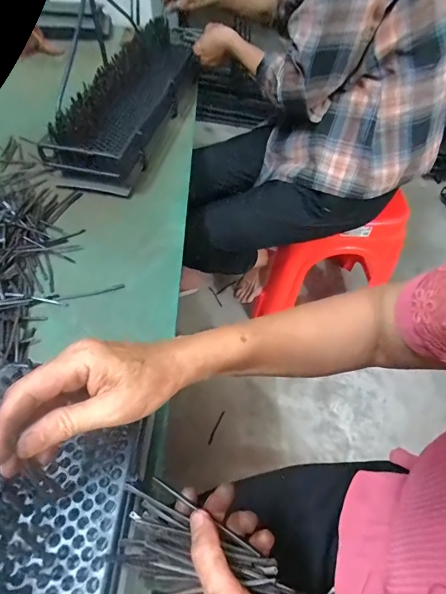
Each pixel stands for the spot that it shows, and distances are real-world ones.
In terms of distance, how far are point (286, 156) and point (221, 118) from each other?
4.497 ft

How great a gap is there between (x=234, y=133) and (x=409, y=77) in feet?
5.054

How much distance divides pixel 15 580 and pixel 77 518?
0.049 metres

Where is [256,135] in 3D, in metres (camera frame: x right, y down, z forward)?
(0.079, -0.381, 0.836)

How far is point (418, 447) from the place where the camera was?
3.386 ft

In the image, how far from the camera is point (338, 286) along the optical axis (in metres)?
1.363

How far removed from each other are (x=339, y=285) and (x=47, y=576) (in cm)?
129.1

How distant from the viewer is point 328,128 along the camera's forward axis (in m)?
0.680

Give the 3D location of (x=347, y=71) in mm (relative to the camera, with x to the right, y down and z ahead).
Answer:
(211, -384, 605)

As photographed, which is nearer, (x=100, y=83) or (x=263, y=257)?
(x=100, y=83)

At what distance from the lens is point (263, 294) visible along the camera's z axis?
1.097m

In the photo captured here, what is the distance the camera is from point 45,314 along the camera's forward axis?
47.7cm

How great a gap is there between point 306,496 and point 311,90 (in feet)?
2.095

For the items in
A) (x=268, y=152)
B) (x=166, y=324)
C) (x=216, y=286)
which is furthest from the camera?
(x=216, y=286)

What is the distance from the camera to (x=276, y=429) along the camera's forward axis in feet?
3.237

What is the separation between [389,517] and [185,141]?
77.0 centimetres

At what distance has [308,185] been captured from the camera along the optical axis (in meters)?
0.704

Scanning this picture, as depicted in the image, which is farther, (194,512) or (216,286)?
(216,286)

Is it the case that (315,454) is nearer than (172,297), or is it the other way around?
(172,297)

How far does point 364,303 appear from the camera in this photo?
33.5 centimetres

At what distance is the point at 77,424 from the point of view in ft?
0.748

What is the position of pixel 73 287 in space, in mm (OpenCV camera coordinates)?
(-214, -13, 508)

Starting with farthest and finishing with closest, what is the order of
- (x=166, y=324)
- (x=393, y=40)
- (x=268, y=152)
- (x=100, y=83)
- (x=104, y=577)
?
(x=268, y=152)
(x=100, y=83)
(x=393, y=40)
(x=166, y=324)
(x=104, y=577)
